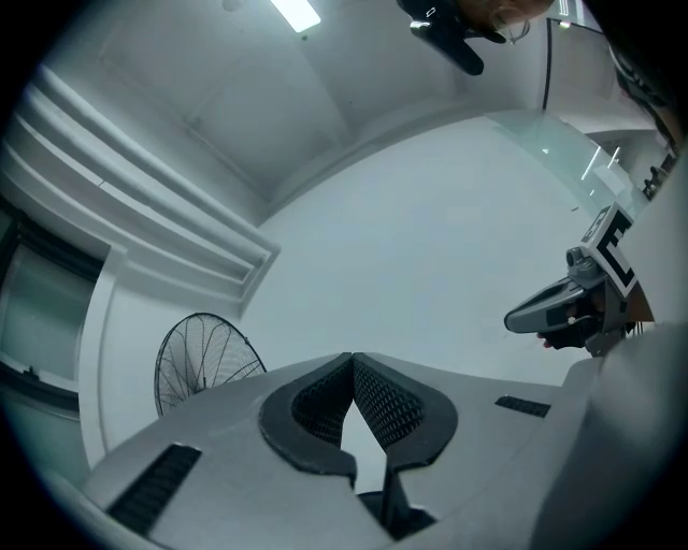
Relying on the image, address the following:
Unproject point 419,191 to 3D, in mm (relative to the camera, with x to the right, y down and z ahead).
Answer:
(427, -490, 863)

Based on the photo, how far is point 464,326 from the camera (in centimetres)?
54.9

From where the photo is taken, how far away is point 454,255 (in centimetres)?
66.6

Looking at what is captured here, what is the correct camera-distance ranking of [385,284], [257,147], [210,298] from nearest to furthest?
1. [385,284]
2. [210,298]
3. [257,147]

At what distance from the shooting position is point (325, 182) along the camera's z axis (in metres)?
1.324

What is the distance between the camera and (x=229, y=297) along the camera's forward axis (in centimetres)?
119.6

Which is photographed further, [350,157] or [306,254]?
[350,157]

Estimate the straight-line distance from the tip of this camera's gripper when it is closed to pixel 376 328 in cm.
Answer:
64.1

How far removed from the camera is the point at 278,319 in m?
0.994

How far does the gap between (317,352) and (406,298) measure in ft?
1.728

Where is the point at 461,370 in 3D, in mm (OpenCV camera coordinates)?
(434, 367, 494)

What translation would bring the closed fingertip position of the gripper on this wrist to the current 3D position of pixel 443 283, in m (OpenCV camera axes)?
(0.407, -0.014, 0.539)

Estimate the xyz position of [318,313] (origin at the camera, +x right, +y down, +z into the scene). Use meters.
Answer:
(-0.160, 0.216, 0.877)

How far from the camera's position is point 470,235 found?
2.157 ft

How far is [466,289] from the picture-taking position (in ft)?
1.955

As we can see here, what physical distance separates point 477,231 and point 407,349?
638mm

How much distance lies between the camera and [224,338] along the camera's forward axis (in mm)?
597

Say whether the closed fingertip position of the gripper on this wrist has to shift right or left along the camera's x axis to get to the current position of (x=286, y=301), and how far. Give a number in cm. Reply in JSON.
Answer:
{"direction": "left", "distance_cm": 40.8}

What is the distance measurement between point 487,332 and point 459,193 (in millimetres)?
720

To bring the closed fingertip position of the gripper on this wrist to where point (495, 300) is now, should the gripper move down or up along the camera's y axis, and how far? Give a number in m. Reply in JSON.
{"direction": "down", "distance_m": 0.053}

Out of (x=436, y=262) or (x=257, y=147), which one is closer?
(x=436, y=262)

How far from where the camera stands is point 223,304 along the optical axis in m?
1.121

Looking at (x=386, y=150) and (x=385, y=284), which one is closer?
(x=385, y=284)

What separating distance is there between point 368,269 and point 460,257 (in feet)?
1.471

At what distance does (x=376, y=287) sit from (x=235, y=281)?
1.261 m

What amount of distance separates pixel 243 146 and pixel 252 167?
0.274m

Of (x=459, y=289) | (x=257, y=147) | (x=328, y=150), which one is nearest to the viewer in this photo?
(x=459, y=289)
